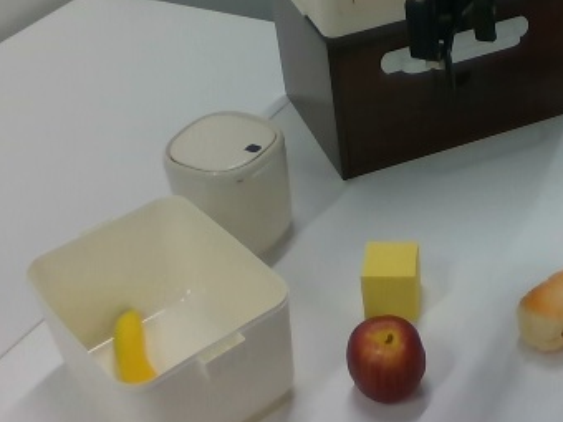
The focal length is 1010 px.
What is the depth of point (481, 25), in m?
1.028
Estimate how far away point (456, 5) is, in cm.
93.7
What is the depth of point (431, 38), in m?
0.916
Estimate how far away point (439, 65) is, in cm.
95.0
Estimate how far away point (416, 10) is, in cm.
91.1
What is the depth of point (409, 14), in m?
0.916
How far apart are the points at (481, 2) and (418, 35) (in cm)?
11.3
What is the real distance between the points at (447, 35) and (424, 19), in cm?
3.9
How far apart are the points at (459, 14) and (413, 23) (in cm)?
5.0
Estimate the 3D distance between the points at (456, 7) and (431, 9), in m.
0.041
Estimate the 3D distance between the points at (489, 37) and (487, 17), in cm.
2.3
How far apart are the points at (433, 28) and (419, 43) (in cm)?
2.8
